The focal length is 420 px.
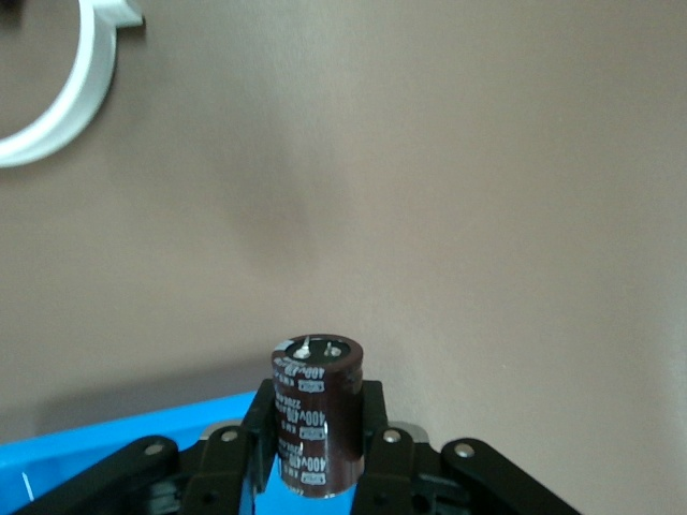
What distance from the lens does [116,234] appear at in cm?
27.3

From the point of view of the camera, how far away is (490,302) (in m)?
0.293

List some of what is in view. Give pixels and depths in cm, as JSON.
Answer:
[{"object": "dark brown cylindrical capacitor", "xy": [316, 414], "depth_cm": 12.7}]

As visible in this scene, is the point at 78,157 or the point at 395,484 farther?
the point at 78,157

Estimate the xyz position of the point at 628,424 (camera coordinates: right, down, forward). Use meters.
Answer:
(0.211, 0.122, 0.309)

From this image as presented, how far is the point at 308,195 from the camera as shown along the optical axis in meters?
0.278

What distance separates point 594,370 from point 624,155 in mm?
156

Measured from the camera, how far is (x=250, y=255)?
0.919ft

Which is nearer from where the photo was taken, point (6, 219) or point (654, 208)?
point (6, 219)

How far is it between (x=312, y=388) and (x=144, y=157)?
217 mm

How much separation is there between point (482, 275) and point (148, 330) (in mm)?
233

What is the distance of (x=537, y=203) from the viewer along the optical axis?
28.8 centimetres

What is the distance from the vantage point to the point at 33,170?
265 millimetres

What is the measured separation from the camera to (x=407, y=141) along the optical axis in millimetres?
278

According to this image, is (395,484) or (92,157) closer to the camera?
(395,484)

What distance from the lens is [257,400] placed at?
14.3 cm

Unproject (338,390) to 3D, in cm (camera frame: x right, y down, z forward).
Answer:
(-0.3, 3.9, 12.7)

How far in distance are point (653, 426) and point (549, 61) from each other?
0.277m
